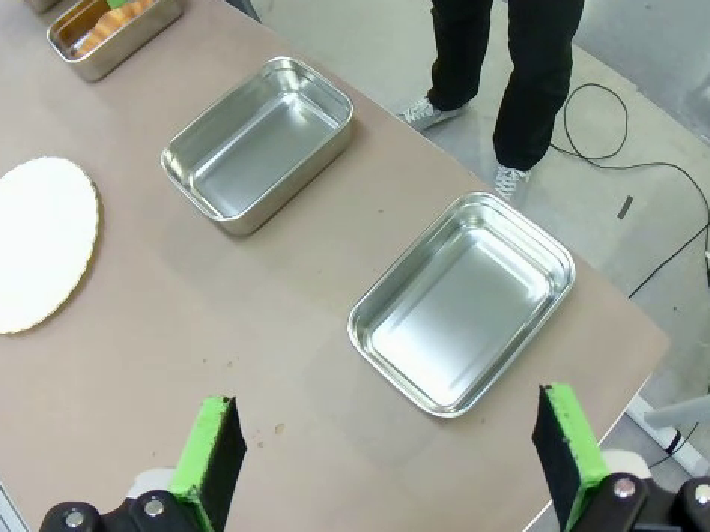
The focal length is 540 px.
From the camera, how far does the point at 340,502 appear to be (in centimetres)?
44.4

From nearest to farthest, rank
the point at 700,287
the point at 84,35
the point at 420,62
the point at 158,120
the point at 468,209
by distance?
the point at 468,209 < the point at 158,120 < the point at 84,35 < the point at 700,287 < the point at 420,62

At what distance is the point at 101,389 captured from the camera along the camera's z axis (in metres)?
0.500

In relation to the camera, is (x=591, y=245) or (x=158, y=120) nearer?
(x=158, y=120)

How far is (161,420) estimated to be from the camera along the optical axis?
48.5 centimetres

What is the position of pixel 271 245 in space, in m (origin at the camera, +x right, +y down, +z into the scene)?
(-0.083, -0.020, 0.538)

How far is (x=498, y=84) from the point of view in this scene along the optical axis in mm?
1669

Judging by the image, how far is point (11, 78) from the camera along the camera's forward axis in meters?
0.684

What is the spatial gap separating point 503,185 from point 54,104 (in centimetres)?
117.6

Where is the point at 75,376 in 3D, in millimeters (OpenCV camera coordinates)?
(-291, 116, 508)

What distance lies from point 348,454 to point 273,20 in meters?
1.830

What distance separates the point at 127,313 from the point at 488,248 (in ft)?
1.211

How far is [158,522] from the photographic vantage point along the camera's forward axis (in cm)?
8.7

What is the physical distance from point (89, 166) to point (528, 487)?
1.954 feet

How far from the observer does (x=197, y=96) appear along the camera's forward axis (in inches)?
24.42

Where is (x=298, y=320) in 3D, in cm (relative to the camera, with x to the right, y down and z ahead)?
(-5.3, 5.2, 50.8)

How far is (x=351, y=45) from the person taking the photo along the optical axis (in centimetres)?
179.8

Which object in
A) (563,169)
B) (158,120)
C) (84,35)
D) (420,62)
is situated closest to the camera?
(158,120)

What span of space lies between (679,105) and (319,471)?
5.813 feet

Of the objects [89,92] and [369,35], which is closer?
[89,92]

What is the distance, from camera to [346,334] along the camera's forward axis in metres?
0.499

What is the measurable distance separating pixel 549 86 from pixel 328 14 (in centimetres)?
105.9

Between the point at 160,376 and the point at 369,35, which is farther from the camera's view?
the point at 369,35
